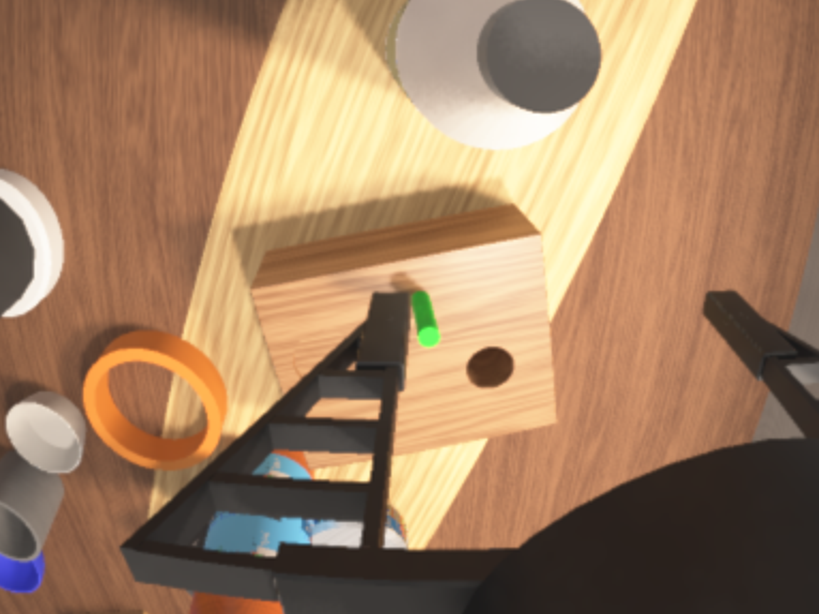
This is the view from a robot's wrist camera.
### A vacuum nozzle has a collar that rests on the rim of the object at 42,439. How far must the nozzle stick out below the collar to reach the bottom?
About 0.9 inches

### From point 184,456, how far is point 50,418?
About 4.4 inches

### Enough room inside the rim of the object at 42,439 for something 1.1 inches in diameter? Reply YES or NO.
YES

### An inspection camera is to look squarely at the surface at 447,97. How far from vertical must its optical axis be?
About 59 degrees

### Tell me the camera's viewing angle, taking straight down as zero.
About 25 degrees

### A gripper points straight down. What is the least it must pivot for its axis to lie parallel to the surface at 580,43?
About 90 degrees

